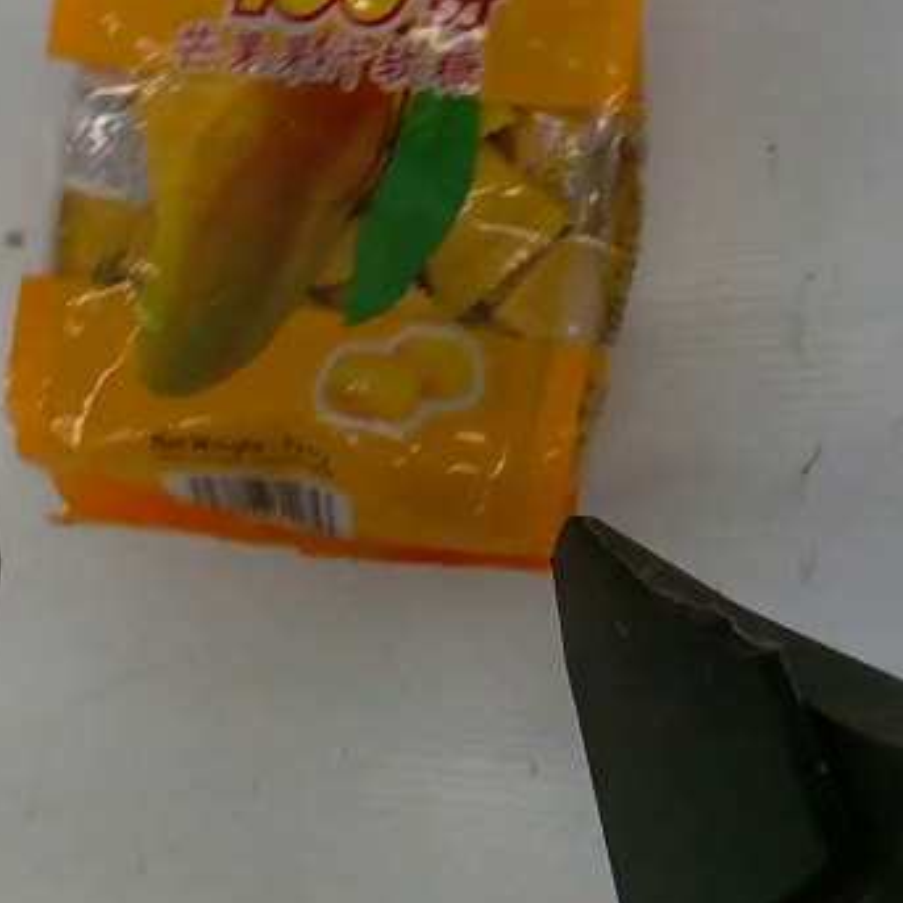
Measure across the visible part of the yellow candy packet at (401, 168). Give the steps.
Actual size ~ 12.7 cm
Edge pixels: (70, 135), (639, 192)
Apparent size = sqrt((639 - 70)**2 + (192 - 135)**2) = 572 px
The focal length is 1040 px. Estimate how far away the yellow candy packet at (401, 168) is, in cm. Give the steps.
Depth = focal length * actual size / apparent size = 1040 * 12.7 / 572 = 23.1 cm
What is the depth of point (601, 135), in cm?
20.7
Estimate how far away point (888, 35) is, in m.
0.247
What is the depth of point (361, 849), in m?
0.297
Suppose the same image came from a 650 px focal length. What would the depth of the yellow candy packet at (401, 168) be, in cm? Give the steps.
Depth = focal length * actual size / apparent size = 650 * 12.7 / 572 = 14.4 cm
